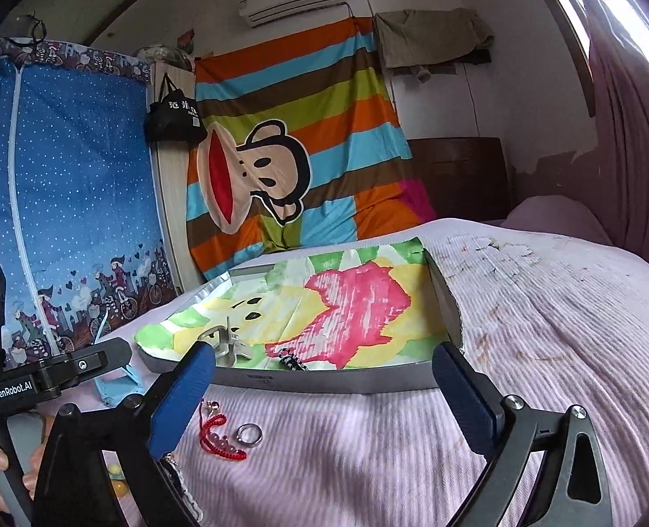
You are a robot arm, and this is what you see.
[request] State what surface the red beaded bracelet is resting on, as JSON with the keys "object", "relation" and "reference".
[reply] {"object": "red beaded bracelet", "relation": "on", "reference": "bed"}
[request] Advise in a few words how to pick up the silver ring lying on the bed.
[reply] Pinch it gently by its rim.
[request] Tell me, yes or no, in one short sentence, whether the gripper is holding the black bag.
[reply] No, the gripper isn't holding the black bag.
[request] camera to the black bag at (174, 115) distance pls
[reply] 1.007m.
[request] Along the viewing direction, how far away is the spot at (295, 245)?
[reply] 1.261m.
